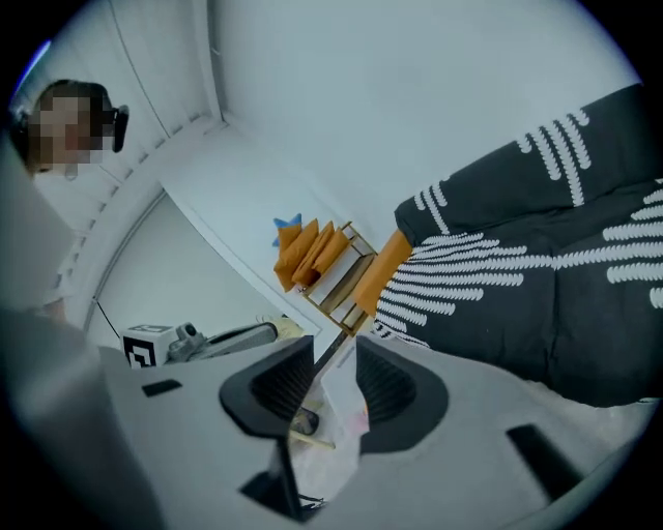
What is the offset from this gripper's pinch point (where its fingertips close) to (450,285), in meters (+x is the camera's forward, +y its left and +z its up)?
(0.440, -0.475, -0.042)

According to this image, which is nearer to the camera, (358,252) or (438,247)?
(438,247)

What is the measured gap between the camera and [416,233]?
3.012ft

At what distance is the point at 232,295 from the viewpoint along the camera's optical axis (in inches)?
50.43

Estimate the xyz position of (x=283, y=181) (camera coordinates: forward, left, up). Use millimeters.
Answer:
(1389, 498, 783)

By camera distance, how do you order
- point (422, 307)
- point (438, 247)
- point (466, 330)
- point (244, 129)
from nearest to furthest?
point (466, 330) → point (422, 307) → point (438, 247) → point (244, 129)

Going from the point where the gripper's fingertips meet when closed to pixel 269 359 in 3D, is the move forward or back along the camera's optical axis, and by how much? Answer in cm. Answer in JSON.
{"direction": "back", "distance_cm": 3.5}

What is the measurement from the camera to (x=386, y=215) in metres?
1.111

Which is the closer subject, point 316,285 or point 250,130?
point 316,285

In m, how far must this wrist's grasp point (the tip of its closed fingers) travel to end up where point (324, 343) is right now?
1.503

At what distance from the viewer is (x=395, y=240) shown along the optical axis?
955 millimetres

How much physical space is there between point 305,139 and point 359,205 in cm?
68.6

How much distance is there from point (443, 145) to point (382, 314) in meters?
0.890

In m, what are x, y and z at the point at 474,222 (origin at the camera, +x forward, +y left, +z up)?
(0.587, -0.670, 0.190)

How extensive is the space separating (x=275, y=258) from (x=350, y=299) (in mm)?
807

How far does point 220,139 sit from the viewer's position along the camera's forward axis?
1224 mm

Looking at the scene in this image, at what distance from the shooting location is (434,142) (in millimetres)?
548

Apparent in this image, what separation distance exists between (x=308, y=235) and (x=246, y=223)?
2.054ft

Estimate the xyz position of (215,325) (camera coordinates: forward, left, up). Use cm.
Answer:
(121.1, 111.7, -60.2)

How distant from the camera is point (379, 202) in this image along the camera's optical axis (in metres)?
1.064

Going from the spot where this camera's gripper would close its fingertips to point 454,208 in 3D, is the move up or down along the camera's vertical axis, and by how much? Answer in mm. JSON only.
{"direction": "up", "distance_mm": 318}

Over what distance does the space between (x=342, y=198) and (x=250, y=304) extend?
1272 mm

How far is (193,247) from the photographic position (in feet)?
3.963

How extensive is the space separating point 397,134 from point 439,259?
675 millimetres

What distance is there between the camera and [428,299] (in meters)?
0.599

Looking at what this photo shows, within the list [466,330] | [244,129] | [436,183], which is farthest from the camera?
[244,129]

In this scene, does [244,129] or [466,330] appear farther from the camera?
[244,129]
